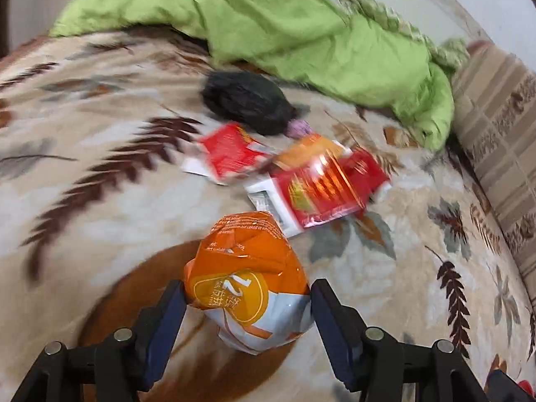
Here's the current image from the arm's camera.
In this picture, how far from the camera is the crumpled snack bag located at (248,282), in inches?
about 4.1 inches
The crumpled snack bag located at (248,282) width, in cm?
about 5.0 centimetres
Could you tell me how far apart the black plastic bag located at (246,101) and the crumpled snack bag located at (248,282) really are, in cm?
about 21.7 centimetres
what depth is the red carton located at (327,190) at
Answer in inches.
about 9.2 inches
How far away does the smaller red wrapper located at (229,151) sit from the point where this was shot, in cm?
about 24.4 centimetres
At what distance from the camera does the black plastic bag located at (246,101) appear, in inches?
about 10.1 inches
